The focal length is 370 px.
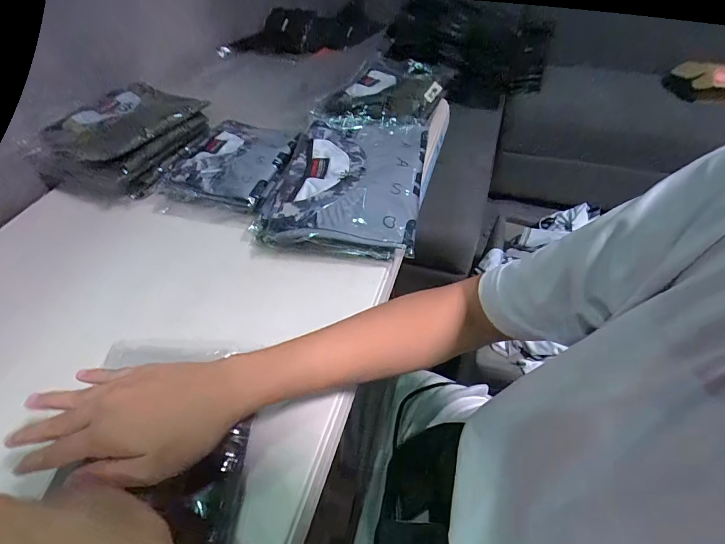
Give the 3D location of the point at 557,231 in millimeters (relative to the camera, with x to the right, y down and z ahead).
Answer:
(544, -113, 1040)

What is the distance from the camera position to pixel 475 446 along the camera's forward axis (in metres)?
0.361

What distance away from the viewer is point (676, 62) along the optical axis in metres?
1.471

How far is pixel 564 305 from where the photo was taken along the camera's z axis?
284 mm

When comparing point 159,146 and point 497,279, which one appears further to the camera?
point 159,146

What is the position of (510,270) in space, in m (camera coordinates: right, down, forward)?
(0.132, -0.002, 0.333)

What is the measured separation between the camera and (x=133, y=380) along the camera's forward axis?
0.297 m

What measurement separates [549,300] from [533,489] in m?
0.148

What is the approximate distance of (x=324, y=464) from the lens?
37.2cm

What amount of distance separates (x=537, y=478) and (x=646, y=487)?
0.093m

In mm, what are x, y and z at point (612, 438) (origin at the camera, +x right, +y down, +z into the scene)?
(158, 105, 235)

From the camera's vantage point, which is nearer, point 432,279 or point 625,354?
point 625,354

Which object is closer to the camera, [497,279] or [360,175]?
[497,279]

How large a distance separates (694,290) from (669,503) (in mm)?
113

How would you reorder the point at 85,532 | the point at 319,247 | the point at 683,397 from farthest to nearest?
the point at 319,247
the point at 85,532
the point at 683,397

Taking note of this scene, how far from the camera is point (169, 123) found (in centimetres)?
61.0

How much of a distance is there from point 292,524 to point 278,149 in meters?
0.533

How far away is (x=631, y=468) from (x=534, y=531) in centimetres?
10.0

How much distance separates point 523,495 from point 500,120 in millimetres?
1458

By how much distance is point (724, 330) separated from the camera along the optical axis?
7.42 inches

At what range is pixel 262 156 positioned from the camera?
61.4 centimetres

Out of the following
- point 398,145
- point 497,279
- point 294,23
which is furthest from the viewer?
point 294,23

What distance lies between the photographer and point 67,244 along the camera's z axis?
60.9 cm
